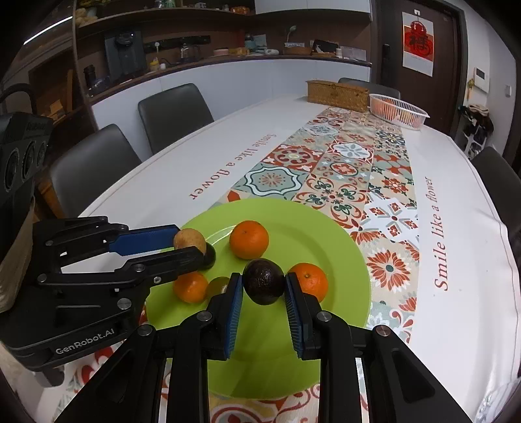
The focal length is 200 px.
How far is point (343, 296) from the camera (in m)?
0.16
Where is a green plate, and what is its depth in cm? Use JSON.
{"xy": [263, 367], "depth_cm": 12.8}
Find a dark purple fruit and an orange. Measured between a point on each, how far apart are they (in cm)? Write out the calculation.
Dark purple fruit: pixel (263, 278), depth ≈ 10.9 cm
Orange: pixel (248, 237), depth ≈ 19.3 cm
Gap across the image ≈ 2.3 cm
Depth gap = 19.3 - 10.9 = 8.4 cm
Straight-line distance = √(gap across the image² + depth gap²) = √(2.3² + 8.4²) = 8.7 cm
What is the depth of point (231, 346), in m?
0.07
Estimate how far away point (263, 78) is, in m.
1.41
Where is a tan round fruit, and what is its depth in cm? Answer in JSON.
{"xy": [187, 237], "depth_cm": 14.4}
